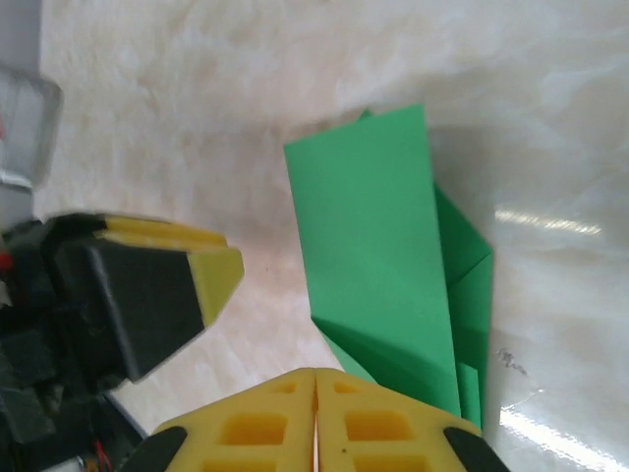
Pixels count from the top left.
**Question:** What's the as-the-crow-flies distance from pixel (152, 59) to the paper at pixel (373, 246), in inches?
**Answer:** approximately 10.6 in

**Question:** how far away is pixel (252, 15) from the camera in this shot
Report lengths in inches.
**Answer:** approximately 9.5 in

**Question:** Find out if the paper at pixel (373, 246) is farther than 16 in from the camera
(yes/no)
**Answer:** no

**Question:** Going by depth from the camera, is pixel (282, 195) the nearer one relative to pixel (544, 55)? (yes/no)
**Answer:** no

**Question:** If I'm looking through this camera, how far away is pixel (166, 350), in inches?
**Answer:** approximately 6.0 in

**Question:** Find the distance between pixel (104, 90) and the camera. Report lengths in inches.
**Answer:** approximately 14.8 in

